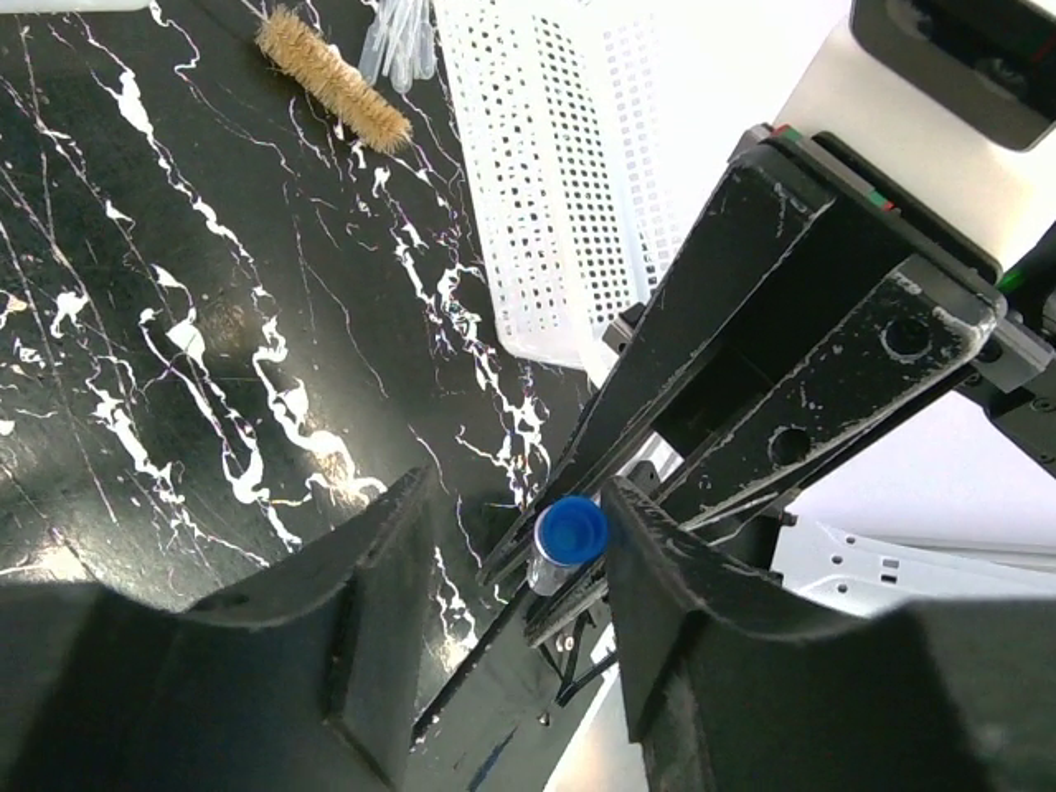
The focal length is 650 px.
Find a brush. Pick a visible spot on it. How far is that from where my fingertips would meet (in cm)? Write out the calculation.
Where the fingertips would meet: at (522, 485), depth ~ 14.9 cm
Brush: at (287, 40), depth ~ 33.4 cm
Forward = object depth - fingertip depth = 33.4 - 14.9 = 18.5 cm
Right of the fingertips ~ -12.5 cm
Down from the fingertips ~ -20.9 cm
Distance = sqrt(forward**2 + right**2 + down**2) = sqrt(18.5**2 + (-12.5)**2 + (-20.9)**2) = 30.6 cm
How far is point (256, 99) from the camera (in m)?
0.338
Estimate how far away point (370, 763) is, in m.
0.080
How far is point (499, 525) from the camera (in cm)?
44.7
